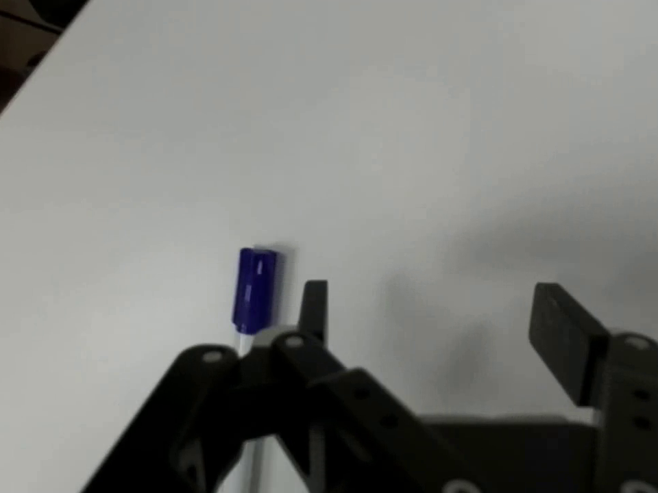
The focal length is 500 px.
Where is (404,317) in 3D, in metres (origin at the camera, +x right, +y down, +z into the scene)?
(0.033, 0.031, 0.217)

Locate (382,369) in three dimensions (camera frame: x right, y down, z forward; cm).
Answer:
(2.4, 5.5, 22.3)

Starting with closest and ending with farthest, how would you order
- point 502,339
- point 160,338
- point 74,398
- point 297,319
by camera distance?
point 502,339
point 297,319
point 160,338
point 74,398

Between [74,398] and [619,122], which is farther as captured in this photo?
[74,398]

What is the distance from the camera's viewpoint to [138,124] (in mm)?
248

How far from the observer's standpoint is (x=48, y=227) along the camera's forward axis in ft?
0.893

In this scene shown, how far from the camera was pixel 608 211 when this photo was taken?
18.7 cm

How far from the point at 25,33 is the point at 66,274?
137.3 cm

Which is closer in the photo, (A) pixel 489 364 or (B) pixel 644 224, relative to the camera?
(B) pixel 644 224

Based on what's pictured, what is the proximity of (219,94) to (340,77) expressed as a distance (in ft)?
0.191

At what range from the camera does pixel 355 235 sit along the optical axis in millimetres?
220

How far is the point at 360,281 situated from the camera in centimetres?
22.1

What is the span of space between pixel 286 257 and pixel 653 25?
0.167 m

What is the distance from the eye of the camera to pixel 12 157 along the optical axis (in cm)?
27.4

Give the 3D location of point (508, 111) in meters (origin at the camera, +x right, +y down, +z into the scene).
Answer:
(0.070, -0.052, 0.194)

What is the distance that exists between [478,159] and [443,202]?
2.2 centimetres

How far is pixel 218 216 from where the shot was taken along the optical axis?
0.240 metres

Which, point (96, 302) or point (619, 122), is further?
point (96, 302)

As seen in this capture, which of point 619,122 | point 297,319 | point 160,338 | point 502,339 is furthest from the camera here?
point 160,338

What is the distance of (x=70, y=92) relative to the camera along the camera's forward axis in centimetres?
25.8

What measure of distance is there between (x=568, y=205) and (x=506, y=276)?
0.036 m

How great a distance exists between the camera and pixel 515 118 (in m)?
0.193

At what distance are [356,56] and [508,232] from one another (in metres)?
0.096
